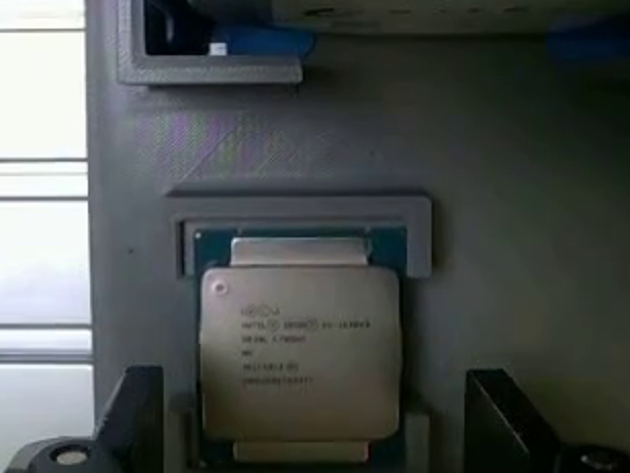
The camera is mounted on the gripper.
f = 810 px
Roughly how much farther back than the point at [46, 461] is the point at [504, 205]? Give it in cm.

7.7 cm.

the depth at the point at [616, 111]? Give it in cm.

17.9 cm.

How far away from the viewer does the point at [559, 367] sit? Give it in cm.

18.8 cm.

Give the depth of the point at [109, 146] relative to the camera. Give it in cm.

17.4 cm.

